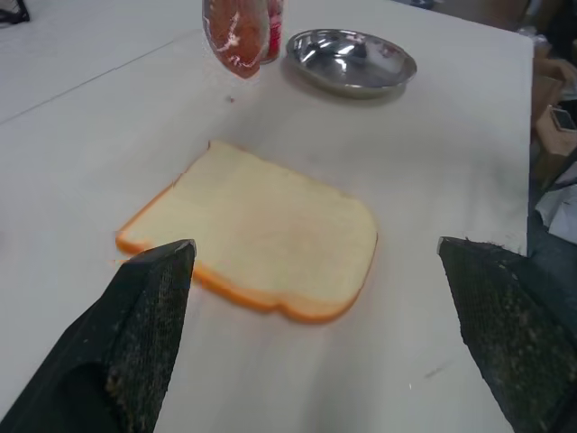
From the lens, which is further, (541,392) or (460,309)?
(460,309)

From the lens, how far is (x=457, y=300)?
0.299ft

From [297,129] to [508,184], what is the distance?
0.19 m

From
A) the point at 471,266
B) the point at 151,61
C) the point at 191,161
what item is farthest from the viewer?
the point at 151,61

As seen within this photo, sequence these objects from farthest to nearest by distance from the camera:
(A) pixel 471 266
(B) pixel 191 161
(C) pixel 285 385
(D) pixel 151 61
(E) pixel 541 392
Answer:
(D) pixel 151 61, (B) pixel 191 161, (C) pixel 285 385, (A) pixel 471 266, (E) pixel 541 392

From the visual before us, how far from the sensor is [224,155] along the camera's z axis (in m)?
0.27

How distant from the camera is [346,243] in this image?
0.729 ft

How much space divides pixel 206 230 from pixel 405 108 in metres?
0.26

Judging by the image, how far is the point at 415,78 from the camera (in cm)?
42.3

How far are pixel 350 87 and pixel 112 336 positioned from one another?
336 millimetres

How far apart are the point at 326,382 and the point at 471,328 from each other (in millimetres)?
105

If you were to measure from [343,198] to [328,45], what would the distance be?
10.35 inches

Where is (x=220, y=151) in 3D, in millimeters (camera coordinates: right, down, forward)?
(-52, -50, 269)

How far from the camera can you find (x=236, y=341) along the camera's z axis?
0.18 meters

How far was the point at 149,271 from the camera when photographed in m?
0.07

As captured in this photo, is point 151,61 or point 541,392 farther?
point 151,61

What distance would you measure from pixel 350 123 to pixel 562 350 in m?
0.30

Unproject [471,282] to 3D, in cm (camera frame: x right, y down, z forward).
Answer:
(4.3, 1.5, 8.4)

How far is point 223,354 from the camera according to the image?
0.574 ft

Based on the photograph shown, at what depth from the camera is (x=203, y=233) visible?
0.22 metres

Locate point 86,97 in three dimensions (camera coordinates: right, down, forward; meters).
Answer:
(-0.181, -0.107, 0.315)

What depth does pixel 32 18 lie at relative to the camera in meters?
0.41

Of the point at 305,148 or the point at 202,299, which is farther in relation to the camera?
the point at 305,148
